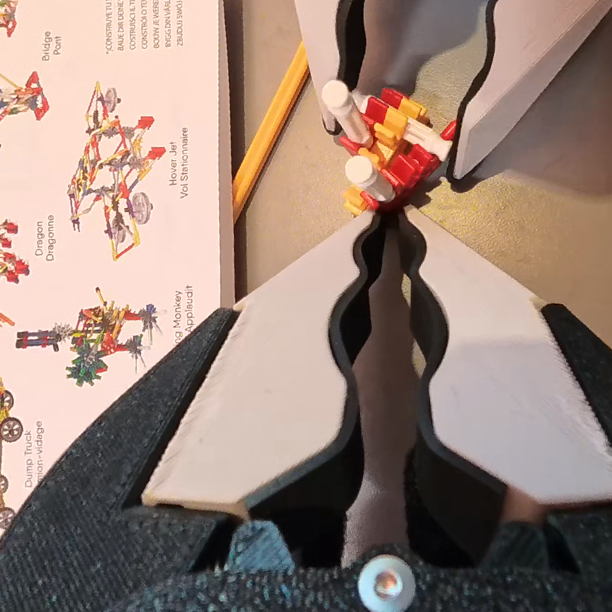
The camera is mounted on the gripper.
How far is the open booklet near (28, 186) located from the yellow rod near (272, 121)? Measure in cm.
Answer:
Just about 7.7 centimeters.
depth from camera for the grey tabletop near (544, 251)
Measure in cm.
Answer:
Roughly 13.5 centimeters.
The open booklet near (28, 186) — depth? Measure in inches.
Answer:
Estimated at 6.7 inches.
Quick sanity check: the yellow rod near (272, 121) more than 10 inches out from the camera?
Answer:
no
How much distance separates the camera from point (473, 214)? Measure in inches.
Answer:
Somewhere near 5.6 inches.
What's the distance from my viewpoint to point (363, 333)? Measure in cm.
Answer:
It's 10.7 centimeters away.
